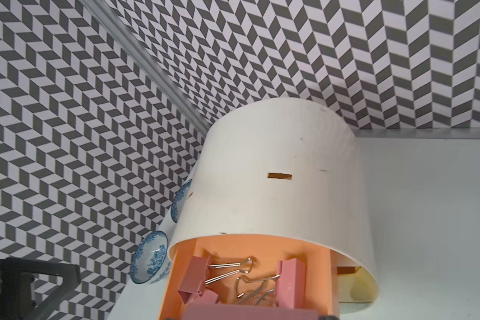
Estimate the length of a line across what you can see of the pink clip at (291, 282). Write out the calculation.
Actual size: about 2.5 cm
Opposite edges: (275, 282), (305, 283)
Apparent size = sqrt((305 - 275)^2 + (283 - 282)^2) = 30 px
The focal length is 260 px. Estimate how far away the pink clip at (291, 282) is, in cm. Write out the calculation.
Depth = focal length * actual size / apparent size = 260 * 2.5 / 30 = 21.7 cm
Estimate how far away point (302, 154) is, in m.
0.25
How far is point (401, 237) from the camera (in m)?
0.37
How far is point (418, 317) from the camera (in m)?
0.31
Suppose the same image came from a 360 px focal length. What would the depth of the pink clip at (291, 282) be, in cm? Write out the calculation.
Depth = focal length * actual size / apparent size = 360 * 2.5 / 30 = 30.0 cm
